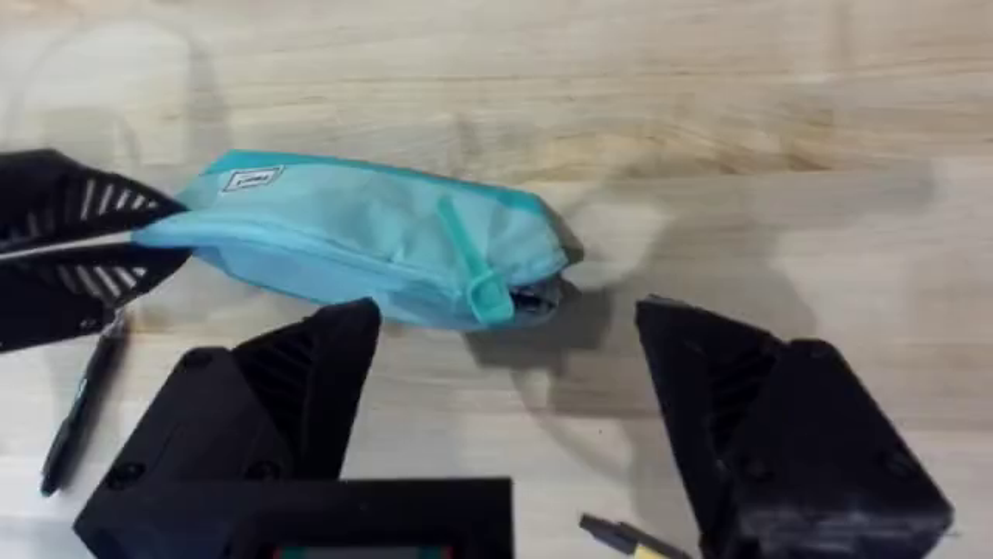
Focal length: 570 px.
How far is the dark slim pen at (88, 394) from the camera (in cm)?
40.7
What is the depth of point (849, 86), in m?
0.296
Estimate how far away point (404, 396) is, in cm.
35.3
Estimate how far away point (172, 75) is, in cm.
38.0
